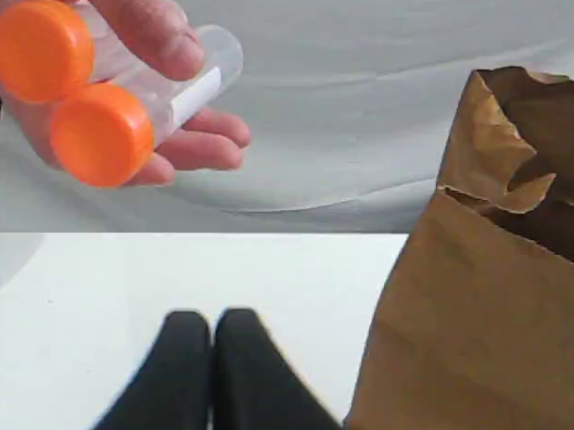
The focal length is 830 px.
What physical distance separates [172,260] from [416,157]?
3.005 feet

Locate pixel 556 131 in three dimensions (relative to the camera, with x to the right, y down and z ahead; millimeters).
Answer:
(132, -42, 427)

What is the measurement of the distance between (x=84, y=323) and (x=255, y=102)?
77.5 centimetres

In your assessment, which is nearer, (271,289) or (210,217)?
(271,289)

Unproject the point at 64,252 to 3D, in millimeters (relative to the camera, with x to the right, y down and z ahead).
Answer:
(-187, 32, 693)

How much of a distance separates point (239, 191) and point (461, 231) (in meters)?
1.17

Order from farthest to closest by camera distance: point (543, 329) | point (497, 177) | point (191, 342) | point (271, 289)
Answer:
point (271, 289) > point (497, 177) > point (543, 329) > point (191, 342)

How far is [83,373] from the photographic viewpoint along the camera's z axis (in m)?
0.57

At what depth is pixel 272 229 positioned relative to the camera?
1.54 meters

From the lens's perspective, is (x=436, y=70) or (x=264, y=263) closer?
(x=264, y=263)

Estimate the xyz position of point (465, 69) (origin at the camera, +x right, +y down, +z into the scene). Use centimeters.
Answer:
(29.9, -24.7, 143.6)

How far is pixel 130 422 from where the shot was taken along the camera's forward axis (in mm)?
84

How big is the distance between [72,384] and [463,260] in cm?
34.4

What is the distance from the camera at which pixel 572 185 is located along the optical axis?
43.4 cm

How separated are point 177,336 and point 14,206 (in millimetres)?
1307

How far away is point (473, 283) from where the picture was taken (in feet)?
1.02

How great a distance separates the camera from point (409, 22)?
131.3 cm

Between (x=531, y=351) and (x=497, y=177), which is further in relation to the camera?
(x=497, y=177)

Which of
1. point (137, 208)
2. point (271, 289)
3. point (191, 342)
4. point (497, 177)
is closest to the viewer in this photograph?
point (191, 342)

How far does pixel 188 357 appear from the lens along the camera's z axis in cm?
9.9

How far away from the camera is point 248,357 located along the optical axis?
10.1cm

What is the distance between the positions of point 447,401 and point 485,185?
9.1cm

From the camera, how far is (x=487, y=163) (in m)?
0.37
